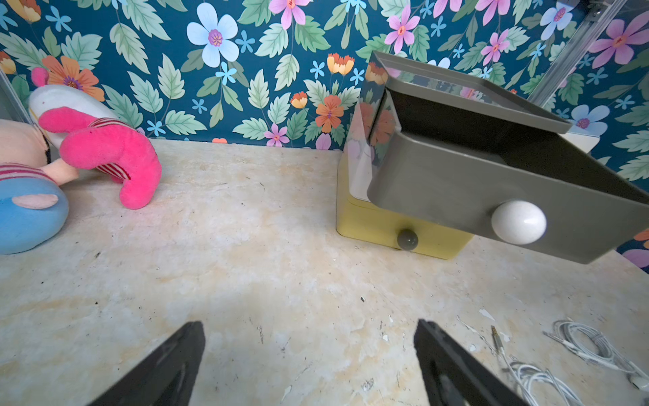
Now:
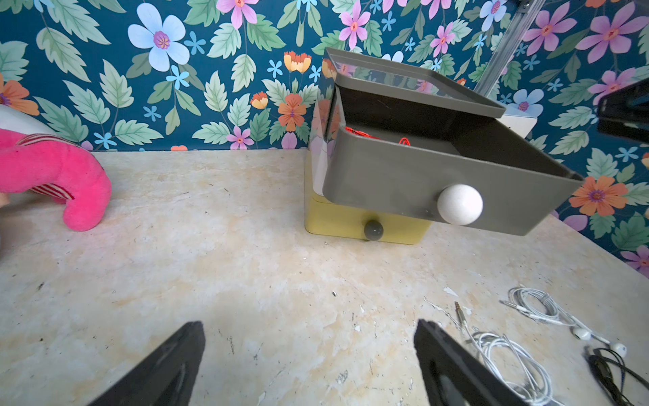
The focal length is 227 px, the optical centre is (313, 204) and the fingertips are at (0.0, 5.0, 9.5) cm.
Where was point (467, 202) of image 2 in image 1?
[528, 221]
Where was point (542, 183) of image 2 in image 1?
[618, 208]
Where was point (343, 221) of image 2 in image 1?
[376, 227]
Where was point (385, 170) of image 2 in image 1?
[439, 178]
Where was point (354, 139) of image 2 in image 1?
[410, 144]
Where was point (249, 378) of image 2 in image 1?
[277, 370]
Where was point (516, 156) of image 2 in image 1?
[584, 176]
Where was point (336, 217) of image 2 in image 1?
[369, 222]
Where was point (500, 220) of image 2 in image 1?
[562, 243]
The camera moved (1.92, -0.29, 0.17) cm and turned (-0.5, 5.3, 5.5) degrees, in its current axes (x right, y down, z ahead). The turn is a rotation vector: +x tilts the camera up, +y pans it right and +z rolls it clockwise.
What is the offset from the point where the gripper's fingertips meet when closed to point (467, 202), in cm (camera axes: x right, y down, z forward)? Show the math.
Match in image 1: (528, 221)
Lens distortion: small
Corrected for the turn = (528, 221) rotated by (0.5, -5.3, -5.5) degrees = (492, 200)
Disparity in x = 492 - 467 = 25 px
Pixels from centre = 492 - 313 = 179 px
Depth = (focal length * move right - pixels from centre * move ahead) / disparity = (227 * 1.92 - 179 * 0.17) / 25 = (435.84 - 30.43) / 25 = 405.41 / 25 = 16.2 cm
Right of the camera = (x - centre x) * depth / focal length = (467 - 313) * 16.2 / 227 = 11.0 cm
Down from the camera = (y - centre y) * depth / focal length = (202 - 204) * 16.2 / 227 = -0.1 cm
From the fingertips = (right, down, depth) - fingertips = (11.0, -0.1, 16.2) - (0.0, 5.0, 9.5) = (11.0, -5.1, 6.7) cm
Between the fingers? no
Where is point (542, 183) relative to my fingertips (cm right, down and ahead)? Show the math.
Match in image 1: (618, 208)
Lens distortion: small
Corrected for the turn = (618, 208) rotated by (0.5, -5.3, -5.5) degrees = (565, 181)
Disparity in x = 565 - 542 = 23 px
Pixels from centre = 565 - 313 = 252 px
Depth = (focal length * move right - pixels from centre * move ahead) / disparity = (227 * 1.92 - 252 * 0.17) / 23 = (435.84 - 42.84) / 23 = 393 / 23 = 17.1 cm
Right of the camera ~ 17.4 cm
Down from the camera ~ -1.5 cm
From the fingertips = (right, down, depth) - fingertips = (17.4, -1.5, 17.1) - (0.0, 5.0, 9.5) = (17.4, -6.5, 7.6) cm
Between the fingers? no
